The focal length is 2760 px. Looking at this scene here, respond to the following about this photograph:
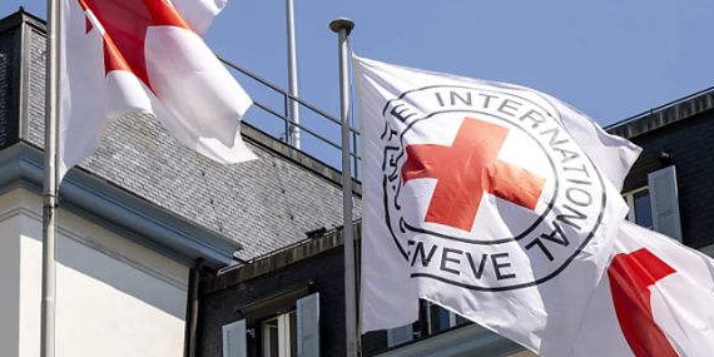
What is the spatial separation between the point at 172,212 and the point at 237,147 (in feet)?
40.3

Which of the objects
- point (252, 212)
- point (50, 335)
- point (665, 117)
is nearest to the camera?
point (50, 335)

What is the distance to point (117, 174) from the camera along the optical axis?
145 feet

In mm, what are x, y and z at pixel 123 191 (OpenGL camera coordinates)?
(-3703, -199, -43734)

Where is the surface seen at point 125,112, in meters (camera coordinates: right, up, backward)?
(-2.69, 0.77, -32.16)

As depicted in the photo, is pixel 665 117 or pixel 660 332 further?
pixel 665 117

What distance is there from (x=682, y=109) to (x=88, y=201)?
956 cm

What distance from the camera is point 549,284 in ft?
104

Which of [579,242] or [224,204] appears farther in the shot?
[224,204]

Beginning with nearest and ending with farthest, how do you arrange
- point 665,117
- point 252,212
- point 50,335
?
point 50,335 → point 665,117 → point 252,212

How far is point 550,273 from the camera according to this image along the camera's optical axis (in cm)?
3171

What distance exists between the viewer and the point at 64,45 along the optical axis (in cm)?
3249

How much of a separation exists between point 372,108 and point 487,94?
4.84 feet

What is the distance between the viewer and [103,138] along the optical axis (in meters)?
44.6

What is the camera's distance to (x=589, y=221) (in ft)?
106

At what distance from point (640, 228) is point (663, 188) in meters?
6.05

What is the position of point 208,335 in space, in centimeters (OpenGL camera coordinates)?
(-241, -254, -4483)

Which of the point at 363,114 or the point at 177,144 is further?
the point at 177,144

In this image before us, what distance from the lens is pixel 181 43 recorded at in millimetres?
32833

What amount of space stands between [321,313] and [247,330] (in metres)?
1.42

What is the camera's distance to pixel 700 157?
129 ft

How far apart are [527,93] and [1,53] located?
523 inches

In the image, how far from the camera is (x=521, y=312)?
31321mm
